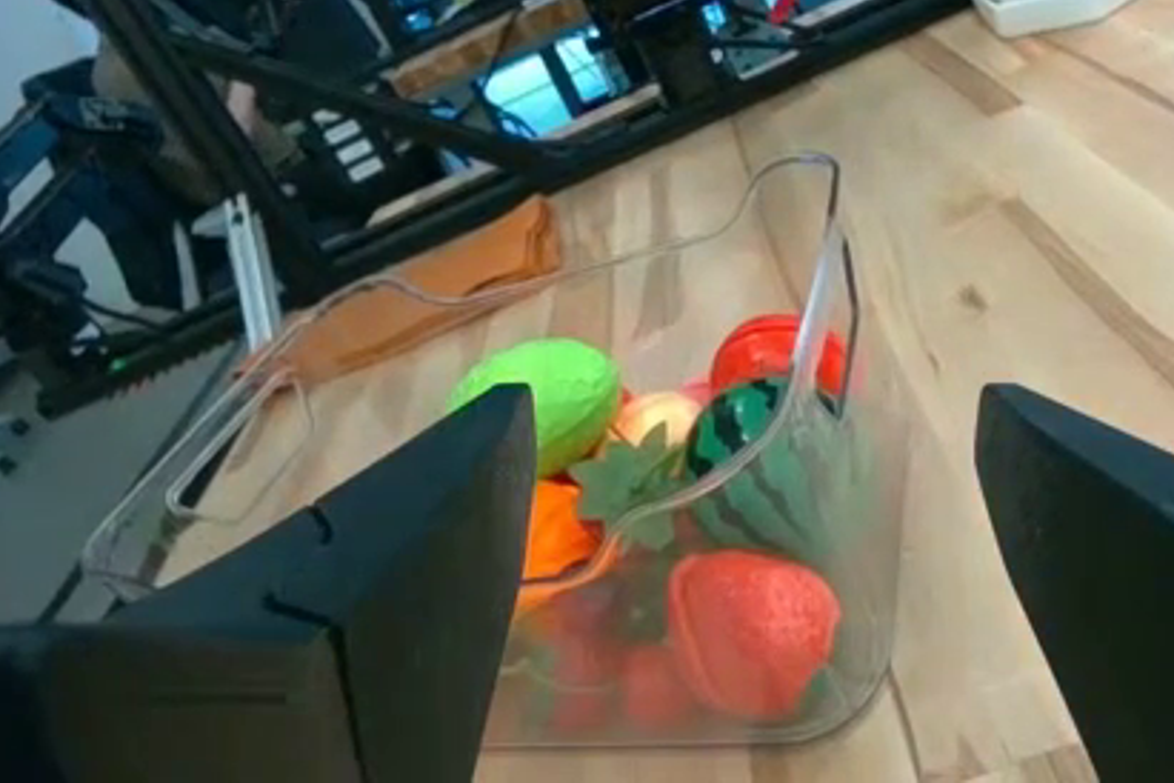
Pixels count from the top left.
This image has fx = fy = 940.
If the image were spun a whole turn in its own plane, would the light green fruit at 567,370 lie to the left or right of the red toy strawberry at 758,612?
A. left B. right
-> A
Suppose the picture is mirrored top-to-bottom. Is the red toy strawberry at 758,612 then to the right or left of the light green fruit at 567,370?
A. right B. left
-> A
